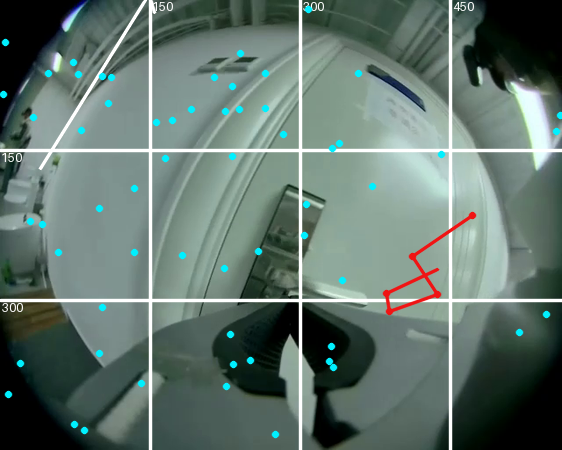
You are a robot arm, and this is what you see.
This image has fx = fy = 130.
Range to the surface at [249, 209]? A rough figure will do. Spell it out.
Twenty centimetres.

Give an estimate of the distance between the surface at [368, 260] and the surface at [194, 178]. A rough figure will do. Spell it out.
Thirty-two centimetres.

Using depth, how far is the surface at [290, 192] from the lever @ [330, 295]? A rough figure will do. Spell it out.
Sixteen centimetres.

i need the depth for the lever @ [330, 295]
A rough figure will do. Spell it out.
Fourteen centimetres.

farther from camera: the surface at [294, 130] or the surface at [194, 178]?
The surface at [294, 130].

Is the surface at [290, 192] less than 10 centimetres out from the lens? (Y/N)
N.

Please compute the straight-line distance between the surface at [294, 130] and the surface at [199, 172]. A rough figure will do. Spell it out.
Eighteen centimetres.

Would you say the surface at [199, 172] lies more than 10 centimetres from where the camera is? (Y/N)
Y.

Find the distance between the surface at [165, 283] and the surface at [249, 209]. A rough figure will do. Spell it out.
Nineteen centimetres.

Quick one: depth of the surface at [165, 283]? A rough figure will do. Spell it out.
Seventeen centimetres.

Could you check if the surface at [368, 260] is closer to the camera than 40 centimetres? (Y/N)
Y.

